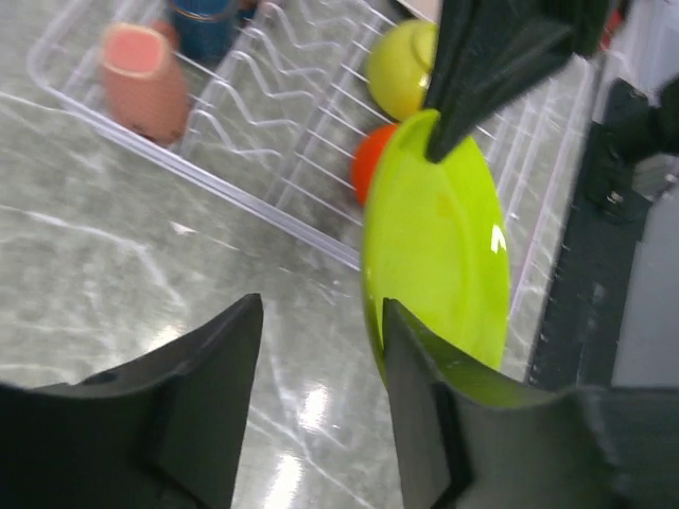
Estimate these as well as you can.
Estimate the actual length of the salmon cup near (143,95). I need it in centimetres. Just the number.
8.8

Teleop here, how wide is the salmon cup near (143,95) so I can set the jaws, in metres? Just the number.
0.059

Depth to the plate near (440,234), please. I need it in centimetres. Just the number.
22.2

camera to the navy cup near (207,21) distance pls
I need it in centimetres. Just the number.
34.6

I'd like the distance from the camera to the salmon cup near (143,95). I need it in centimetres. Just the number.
30.3

